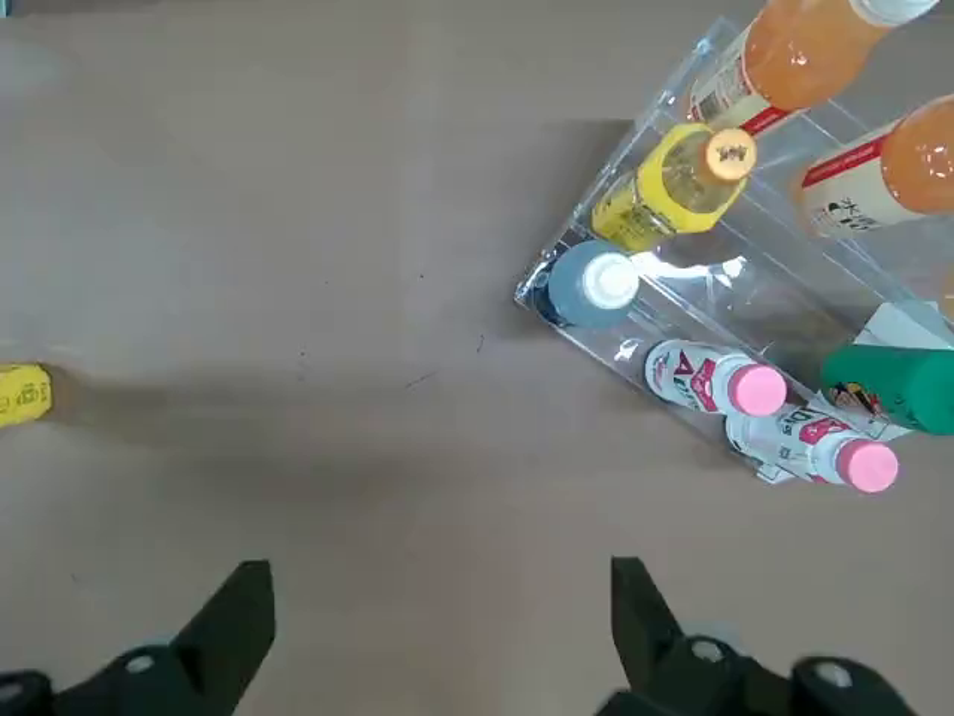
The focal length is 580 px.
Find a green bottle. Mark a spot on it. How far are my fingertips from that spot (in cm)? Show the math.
Where the fingertips would meet: at (447, 562), depth ≈ 15.6 cm
Green bottle: at (902, 387), depth ≈ 43.7 cm
Ahead = object depth − fingertip depth = 43.7 − 15.6 = 28.1 cm
Right of the fingertips ≈ 33.2 cm
Down from the fingertips ≈ -3.4 cm
Distance = √(ahead² + right² + down²) = √(28.1² + 33.2² + (-3.4)²) = 43.6 cm
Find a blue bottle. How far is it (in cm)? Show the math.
Position in the image: (588, 290)
Edge pixels: (586, 242), (586, 327)
Size in the image = 327 − 242 = 85 px
Physical size ≈ 6.5 cm
Distance = focal length × physical size / size in the image = 580 × 6.5 / 85 = 44.4 cm
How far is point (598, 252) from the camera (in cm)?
41.9
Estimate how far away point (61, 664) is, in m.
0.652
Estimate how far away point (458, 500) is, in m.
0.644
